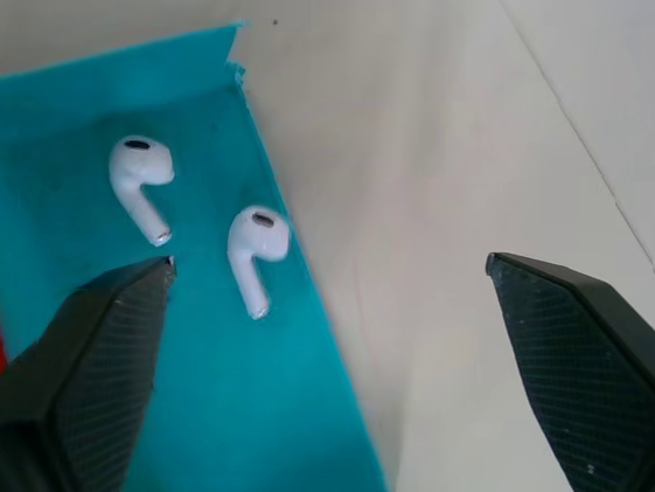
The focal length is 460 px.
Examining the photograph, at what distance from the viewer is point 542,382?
84 millimetres

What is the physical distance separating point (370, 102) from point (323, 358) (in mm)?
123

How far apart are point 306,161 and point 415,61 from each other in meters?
0.080

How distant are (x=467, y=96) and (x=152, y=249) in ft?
0.561

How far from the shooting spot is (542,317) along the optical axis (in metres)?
0.084

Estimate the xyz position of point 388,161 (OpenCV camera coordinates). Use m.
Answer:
(0.029, -0.040, 0.222)

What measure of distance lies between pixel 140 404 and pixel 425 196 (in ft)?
0.558

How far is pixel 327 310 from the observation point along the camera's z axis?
8.03 inches

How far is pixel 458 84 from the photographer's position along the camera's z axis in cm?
23.6

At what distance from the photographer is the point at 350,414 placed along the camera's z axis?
199mm

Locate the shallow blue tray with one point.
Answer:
(211, 421)

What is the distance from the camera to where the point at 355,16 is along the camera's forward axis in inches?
9.10

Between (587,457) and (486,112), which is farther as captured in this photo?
(486,112)

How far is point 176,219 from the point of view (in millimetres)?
196

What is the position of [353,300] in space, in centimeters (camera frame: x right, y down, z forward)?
(1.1, 2.4, 20.7)

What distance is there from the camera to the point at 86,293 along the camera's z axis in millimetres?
74

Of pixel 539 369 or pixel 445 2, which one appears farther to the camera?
pixel 445 2
